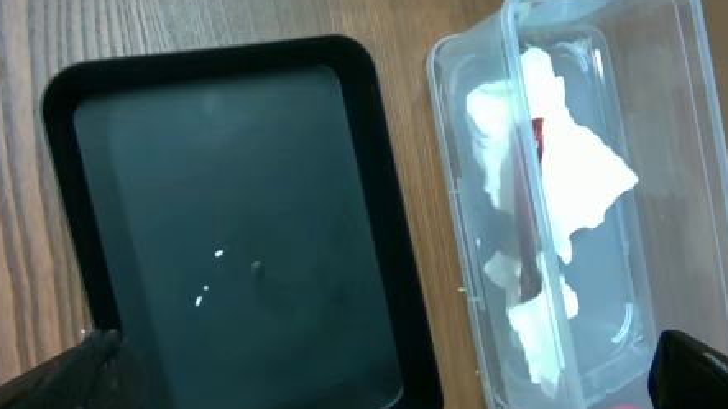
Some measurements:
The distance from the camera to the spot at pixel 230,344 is 34.9 cm.
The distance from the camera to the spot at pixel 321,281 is 37.1 cm.
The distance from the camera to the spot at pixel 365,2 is 38.2 cm.
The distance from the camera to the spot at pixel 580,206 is 43.4 cm.
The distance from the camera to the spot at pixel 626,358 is 47.4 cm.
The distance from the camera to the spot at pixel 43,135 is 30.9 cm.
